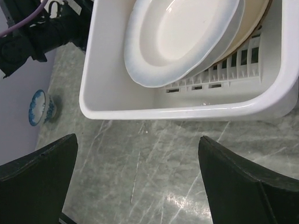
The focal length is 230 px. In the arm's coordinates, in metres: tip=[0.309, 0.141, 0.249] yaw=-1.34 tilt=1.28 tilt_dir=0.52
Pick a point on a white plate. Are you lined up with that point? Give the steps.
White plate: at (186, 26)
Where the gripper would land if lowered straight down: (257, 161)
Offset right in the image ≈ -0.041 m
Offset up in the image ≈ 0.185 m
Image right, in the arm's axes = (cos(yaw), sin(yaw)) = (cos(-1.34), sin(-1.34)) = (0.229, -0.973)
Image up, in the arm's axes = (-sin(yaw), cos(yaw)) = (0.973, 0.229)
Move = offset right * image right + offset up * image up = -0.041 * (0.229, -0.973) + 0.185 * (0.973, 0.229) = (0.171, 0.082) m
New position = tip + move = (0.309, 0.141) + (0.171, 0.082) = (0.480, 0.223) m
Length of the move = sqrt(0.171^2 + 0.082^2) = 0.190 m
Lined up (within 0.02 m)? 0.190 >= 0.02, so no
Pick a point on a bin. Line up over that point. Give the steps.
Bin: at (186, 109)
Where the gripper would land if lowered straight down: (257, 161)
Offset right in the image ≈ -0.004 m
Offset up in the image ≈ 0.037 m
Image right, in the arm's axes = (cos(yaw), sin(yaw)) = (cos(-1.34), sin(-1.34)) = (0.229, -0.973)
Image up, in the arm's axes = (-sin(yaw), cos(yaw)) = (0.973, 0.229)
Move = offset right * image right + offset up * image up = -0.004 * (0.229, -0.973) + 0.037 * (0.973, 0.229) = (0.035, 0.012) m
New position = tip + move = (0.309, 0.141) + (0.035, 0.012) = (0.344, 0.153) m
Length of the move = sqrt(0.035^2 + 0.012^2) = 0.037 m
Lined up to begin with (within 0.02 m)? 0.037 >= 0.02, so no
